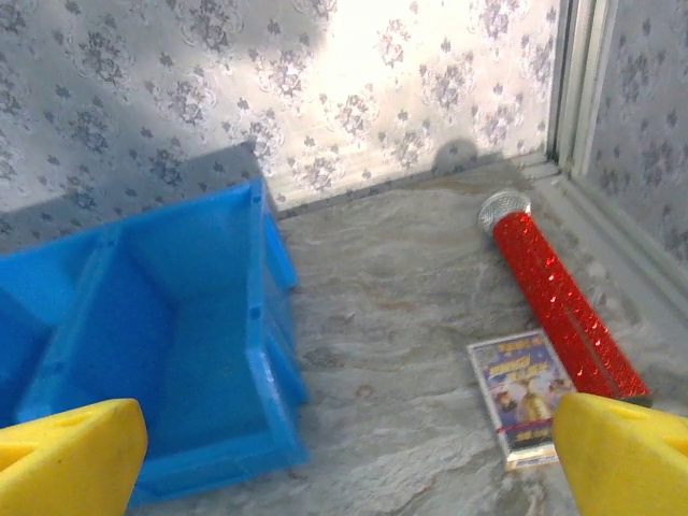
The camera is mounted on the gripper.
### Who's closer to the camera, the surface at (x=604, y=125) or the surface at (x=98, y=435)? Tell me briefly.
The surface at (x=98, y=435), I think.

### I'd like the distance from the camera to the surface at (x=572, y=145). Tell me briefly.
About 52.1 centimetres.

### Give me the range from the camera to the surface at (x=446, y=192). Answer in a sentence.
Its depth is about 50.2 centimetres.

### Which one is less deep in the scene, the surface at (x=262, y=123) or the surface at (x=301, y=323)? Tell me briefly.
the surface at (x=301, y=323)

